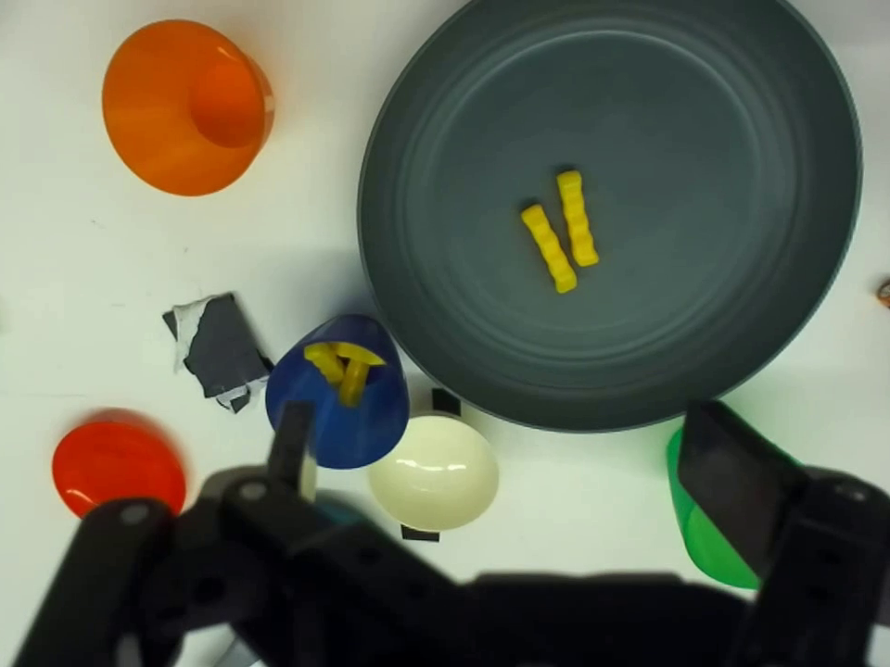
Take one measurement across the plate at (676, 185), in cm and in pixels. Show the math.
True span ≈ 24.9 cm
Edge pixels: (357, 216), (856, 216)
Apparent span = 856 − 357 = 499 px
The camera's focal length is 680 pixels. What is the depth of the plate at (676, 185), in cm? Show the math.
Depth = focal length × true span ÷ apparent span = 680 × 24.9 ÷ 499 = 33.9 cm
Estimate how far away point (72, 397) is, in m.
0.469
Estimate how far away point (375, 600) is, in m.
0.084
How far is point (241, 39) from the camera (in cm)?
37.5
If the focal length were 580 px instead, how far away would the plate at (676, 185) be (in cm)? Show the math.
Depth = focal length × true span ÷ apparent span = 580 × 24.9 ÷ 499 = 28.9 cm
